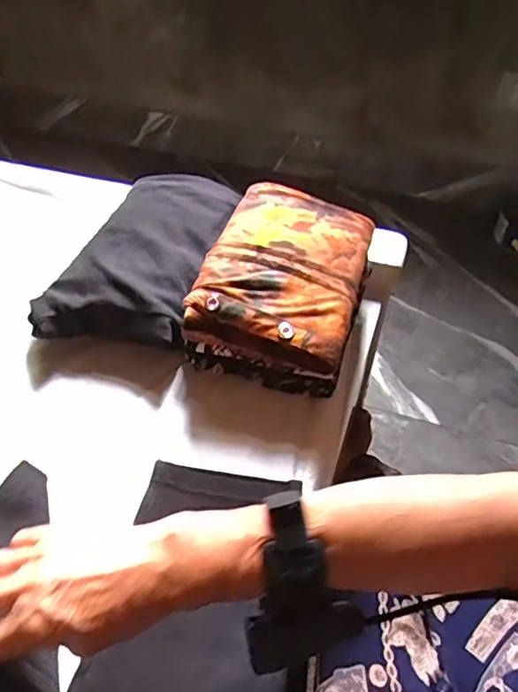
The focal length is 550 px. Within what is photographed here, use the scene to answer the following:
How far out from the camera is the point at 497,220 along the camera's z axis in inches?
78.17

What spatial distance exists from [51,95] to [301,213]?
169.1 centimetres

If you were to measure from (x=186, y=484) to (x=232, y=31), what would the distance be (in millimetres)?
1562

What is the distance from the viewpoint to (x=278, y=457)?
50.6cm

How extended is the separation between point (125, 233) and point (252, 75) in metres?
1.374

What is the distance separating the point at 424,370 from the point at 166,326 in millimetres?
935

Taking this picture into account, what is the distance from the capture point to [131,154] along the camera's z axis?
207.9 cm

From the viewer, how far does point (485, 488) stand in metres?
0.321

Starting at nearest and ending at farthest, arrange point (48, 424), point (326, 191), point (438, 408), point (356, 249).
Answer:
point (48, 424), point (356, 249), point (438, 408), point (326, 191)

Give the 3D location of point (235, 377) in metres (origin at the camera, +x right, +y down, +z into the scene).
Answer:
(-0.024, 0.032, 0.555)

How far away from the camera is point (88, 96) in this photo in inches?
75.30

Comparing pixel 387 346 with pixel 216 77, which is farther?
pixel 216 77

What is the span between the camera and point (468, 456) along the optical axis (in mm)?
1120

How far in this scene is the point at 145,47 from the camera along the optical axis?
67.70 inches

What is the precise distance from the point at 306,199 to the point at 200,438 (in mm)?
321

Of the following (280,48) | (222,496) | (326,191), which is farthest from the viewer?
(326,191)

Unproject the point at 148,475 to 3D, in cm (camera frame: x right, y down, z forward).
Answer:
(-9.8, 11.4, 48.6)

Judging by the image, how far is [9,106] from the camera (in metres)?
2.003

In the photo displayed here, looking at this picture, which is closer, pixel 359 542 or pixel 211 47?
pixel 359 542

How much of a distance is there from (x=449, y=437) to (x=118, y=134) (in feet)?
5.177

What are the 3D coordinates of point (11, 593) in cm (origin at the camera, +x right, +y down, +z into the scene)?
(-13.9, 13.9, 30.8)

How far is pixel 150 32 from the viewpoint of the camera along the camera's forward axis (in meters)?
1.679
